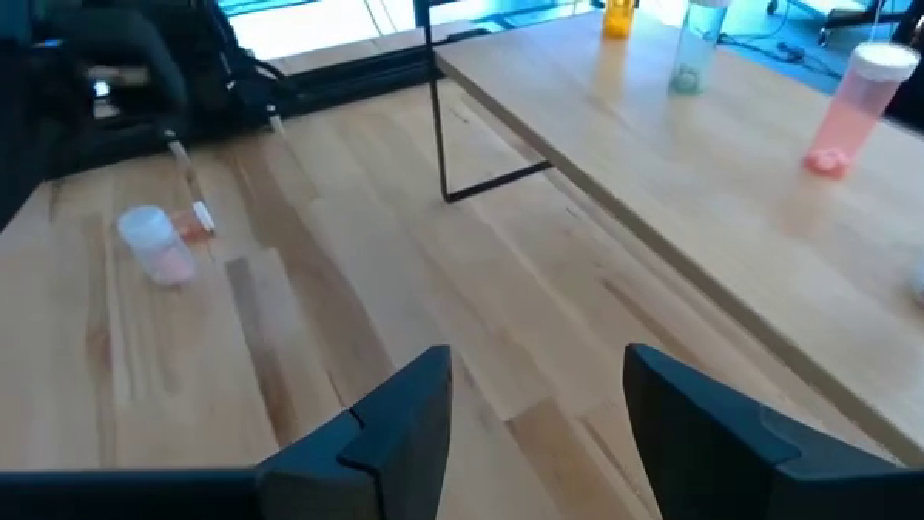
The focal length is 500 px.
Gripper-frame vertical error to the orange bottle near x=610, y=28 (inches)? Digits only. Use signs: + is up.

+4.1

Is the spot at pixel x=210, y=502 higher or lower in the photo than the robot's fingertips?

Lower.

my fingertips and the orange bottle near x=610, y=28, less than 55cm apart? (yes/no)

Yes.

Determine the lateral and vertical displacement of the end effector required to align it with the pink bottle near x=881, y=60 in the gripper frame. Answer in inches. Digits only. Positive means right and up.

+6.4, +2.7

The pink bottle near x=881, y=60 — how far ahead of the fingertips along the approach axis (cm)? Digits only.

15.2

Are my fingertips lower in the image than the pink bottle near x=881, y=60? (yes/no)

Yes.

